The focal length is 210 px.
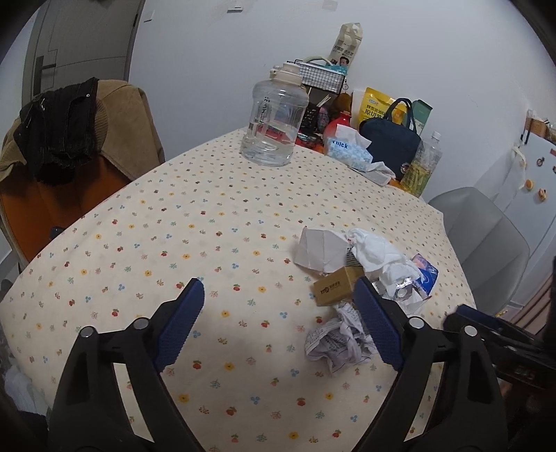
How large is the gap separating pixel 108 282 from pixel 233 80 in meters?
1.126

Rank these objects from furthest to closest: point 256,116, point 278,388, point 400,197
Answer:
1. point 400,197
2. point 256,116
3. point 278,388

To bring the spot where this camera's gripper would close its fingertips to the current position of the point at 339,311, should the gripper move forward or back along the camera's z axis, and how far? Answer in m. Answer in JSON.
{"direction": "forward", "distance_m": 0.026}

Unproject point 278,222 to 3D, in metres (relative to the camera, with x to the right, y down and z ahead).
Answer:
(0.000, -0.001, 0.308)

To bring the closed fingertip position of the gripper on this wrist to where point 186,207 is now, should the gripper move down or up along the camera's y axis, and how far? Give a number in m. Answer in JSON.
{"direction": "up", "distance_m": 0.056}

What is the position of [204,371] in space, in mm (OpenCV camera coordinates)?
(-59, 119, 133)

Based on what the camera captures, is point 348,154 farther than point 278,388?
Yes

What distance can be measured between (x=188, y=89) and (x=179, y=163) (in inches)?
39.31

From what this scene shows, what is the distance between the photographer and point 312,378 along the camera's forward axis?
14.8cm

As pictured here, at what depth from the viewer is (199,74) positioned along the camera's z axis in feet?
3.114

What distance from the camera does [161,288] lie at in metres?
0.179

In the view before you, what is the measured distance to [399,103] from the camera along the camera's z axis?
0.650 metres

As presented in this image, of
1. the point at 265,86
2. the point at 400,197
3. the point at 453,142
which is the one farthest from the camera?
the point at 453,142

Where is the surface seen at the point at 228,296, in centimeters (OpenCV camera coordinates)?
(-4.9, 7.2, 19.6)

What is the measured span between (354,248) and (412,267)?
0.085 metres

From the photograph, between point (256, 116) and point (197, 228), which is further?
point (256, 116)

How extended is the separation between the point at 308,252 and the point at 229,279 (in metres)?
0.088

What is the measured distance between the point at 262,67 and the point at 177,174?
87.5 centimetres

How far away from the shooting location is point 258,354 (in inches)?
6.21

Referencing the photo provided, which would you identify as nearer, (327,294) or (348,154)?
(327,294)

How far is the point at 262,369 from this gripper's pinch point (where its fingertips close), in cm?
9.0

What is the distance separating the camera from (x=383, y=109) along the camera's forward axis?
2.278 ft

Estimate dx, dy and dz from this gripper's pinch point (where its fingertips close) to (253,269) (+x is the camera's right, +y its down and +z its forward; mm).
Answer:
(-28, 17, 100)

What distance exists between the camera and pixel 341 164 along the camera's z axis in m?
0.568

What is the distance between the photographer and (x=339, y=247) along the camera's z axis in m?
0.207

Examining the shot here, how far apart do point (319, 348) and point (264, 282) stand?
0.297 ft

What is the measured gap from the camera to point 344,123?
638mm
